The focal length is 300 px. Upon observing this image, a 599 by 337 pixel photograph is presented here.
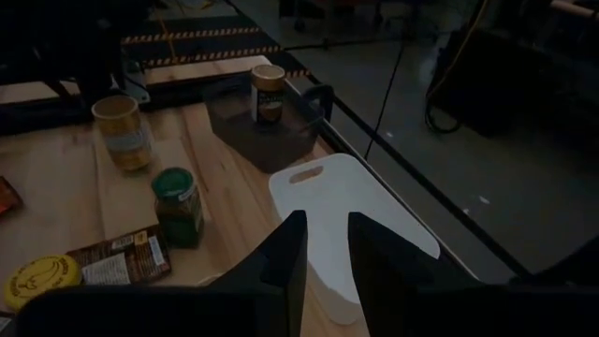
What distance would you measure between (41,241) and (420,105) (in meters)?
2.524

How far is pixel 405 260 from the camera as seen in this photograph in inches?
2.69

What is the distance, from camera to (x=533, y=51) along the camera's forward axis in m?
1.960

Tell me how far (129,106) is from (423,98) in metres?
2.512

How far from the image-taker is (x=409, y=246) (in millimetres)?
76

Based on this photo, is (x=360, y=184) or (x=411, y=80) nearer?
(x=360, y=184)

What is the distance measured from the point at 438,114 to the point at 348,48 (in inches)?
51.93

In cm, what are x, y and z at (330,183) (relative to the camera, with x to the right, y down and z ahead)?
(4.4, 2.0, 46.5)

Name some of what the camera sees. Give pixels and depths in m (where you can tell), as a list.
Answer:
- dark bin [280,136]: 0.465 m
- tan-lidded jar [269,92]: 0.535 m
- brown packet [118,262]: 0.358 m
- green-lidded jar [178,206]: 0.334 m
- white tray [375,211]
- yellow lid [42,279]: 0.244 m

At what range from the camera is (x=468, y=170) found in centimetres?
191.8

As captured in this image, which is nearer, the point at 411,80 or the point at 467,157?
the point at 467,157

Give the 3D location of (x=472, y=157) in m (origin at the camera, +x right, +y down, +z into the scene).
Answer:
(1.144, -0.080, 2.028)

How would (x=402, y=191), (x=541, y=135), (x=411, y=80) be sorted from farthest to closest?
1. (x=411, y=80)
2. (x=541, y=135)
3. (x=402, y=191)

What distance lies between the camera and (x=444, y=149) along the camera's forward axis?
205.6cm

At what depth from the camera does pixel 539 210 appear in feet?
5.693

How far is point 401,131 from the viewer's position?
216.0cm

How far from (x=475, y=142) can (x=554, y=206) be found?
0.617 m

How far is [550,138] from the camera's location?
2.296 m
